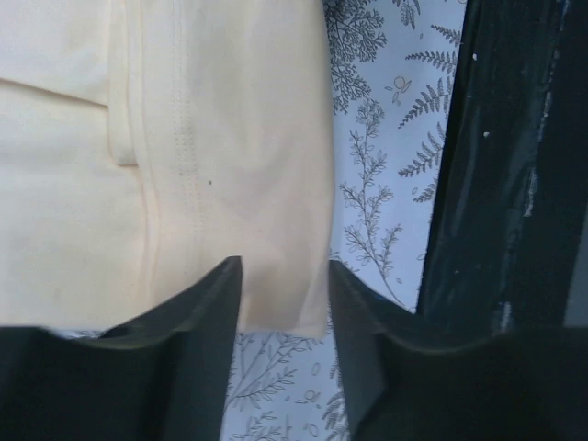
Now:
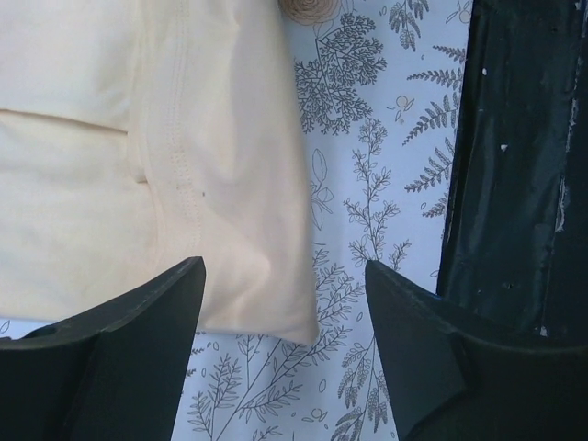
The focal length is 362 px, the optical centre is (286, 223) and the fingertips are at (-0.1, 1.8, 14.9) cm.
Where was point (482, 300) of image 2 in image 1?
[459, 280]
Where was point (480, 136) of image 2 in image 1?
[467, 122]
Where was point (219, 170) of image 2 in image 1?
[233, 156]
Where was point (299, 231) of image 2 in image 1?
[326, 224]
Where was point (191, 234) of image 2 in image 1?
[192, 227]
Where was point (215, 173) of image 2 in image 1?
[228, 159]
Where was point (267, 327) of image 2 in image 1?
[279, 324]
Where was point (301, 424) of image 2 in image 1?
[295, 406]
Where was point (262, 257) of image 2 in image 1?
[276, 253]
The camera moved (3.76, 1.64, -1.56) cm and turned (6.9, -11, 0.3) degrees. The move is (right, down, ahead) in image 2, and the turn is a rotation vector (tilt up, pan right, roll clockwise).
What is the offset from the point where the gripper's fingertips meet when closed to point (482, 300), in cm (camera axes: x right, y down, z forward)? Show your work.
Match in image 1: (459, 280)
Lens distortion: small
Corrected for the turn = (459, 280) rotated by (-6.9, 11, -0.3) degrees = (562, 335)
Shift in x = 562 - 482 = 80 px
Pixels from centre = 562 - 286 = 276 px
Depth = (focal length * move right - pixels from centre * move ahead) / shift = (362 * 3.76 - 276 * (-1.56)) / 80 = (1361.12 - (-430.56)) / 80 = 1791.68 / 80 = 22.4 cm
Right of the camera: about 12.3 cm
Down from the camera: about 4.8 cm
From the fingertips = (right, down, depth) - fingertips = (12.3, 4.8, 22.4) - (-0.1, 1.8, 14.9) = (12.4, 3.0, 7.5) cm
If I closed now, would that point be between the fingertips? no
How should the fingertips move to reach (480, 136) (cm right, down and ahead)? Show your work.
Match in image 1: (467, 122)
Lens distortion: small
Corrected for the turn = (467, 122) rotated by (-6.9, 11, -0.3) degrees = (557, 157)
Shift in x = 557 - 480 = 77 px
Pixels from centre = 557 - 286 = 271 px
Depth = (focal length * move right - pixels from centre * move ahead) / shift = (362 * 3.76 - 271 * (-1.56)) / 77 = (1361.12 - (-422.76)) / 77 = 1783.88 / 77 = 23.2 cm
Right of the camera: about 12.7 cm
Down from the camera: about -5.6 cm
From the fingertips = (right, down, depth) - fingertips = (12.7, -5.6, 23.2) - (-0.1, 1.8, 14.9) = (12.8, -7.4, 8.3) cm
If I closed now, would that point be between the fingertips? no
